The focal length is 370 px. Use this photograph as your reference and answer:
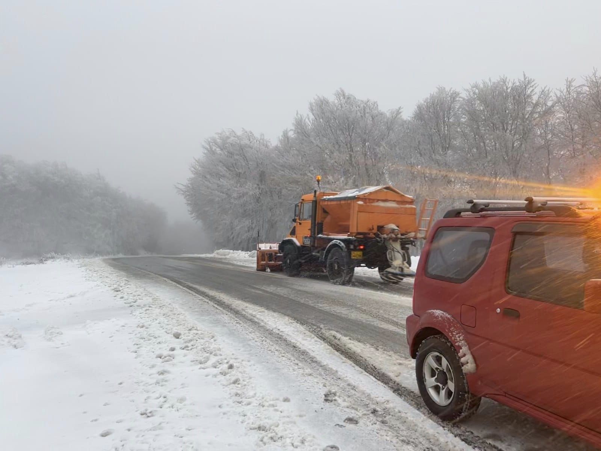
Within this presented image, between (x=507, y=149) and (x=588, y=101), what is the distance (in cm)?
510

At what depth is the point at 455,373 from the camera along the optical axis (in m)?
3.10

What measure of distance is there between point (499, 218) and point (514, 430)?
176 centimetres

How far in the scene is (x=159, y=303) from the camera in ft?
28.3

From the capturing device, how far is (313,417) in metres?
3.38

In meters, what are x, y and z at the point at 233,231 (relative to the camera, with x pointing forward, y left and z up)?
(37.91, 6.81, -0.59)

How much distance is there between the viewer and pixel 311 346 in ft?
18.0

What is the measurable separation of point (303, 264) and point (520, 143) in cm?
1871

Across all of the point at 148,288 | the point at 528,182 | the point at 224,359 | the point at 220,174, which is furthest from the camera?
the point at 220,174

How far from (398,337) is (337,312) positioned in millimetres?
2033

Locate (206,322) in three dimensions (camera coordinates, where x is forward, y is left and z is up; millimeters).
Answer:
(6844, 1725, -1773)

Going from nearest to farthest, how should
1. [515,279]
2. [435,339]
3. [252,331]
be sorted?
[515,279] < [435,339] < [252,331]

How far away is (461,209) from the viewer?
3639 mm

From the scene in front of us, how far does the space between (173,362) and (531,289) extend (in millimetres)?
4040

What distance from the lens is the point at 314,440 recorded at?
298 cm

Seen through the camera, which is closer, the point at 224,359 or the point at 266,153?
the point at 224,359

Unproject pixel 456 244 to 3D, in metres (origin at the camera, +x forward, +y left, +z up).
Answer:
(3.48, -1.46, -0.18)

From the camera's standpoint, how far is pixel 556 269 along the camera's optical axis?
2674mm

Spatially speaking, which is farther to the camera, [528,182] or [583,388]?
[528,182]

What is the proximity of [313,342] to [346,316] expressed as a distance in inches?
70.2

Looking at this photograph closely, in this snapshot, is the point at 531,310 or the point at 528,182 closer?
the point at 531,310

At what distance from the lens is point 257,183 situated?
37250 mm

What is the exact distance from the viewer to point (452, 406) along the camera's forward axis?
10.3 feet
